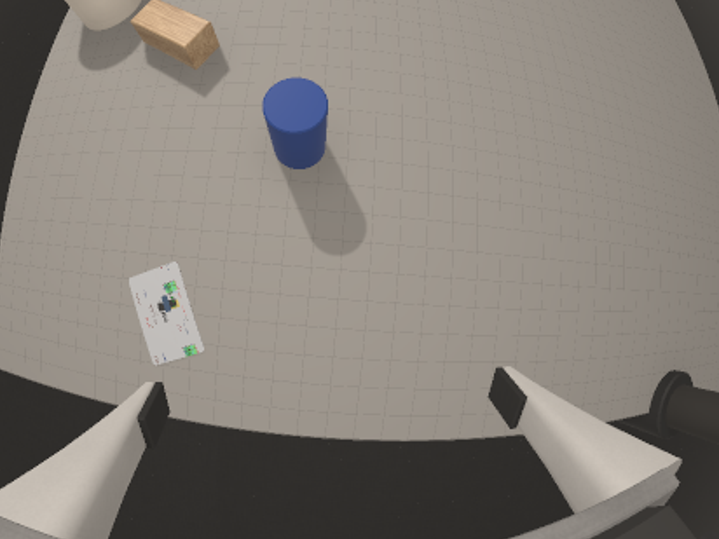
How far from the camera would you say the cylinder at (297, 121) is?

Roughly 24.5cm from the viewpoint.

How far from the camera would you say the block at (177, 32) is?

Roughly 27.6cm from the viewpoint.

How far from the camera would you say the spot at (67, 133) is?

Roughly 29.6cm from the viewpoint.

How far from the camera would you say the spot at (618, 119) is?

Roughly 37.9cm from the viewpoint.

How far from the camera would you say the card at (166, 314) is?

Roughly 30.0cm from the viewpoint.

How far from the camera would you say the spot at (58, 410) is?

Roughly 96.9cm from the viewpoint.

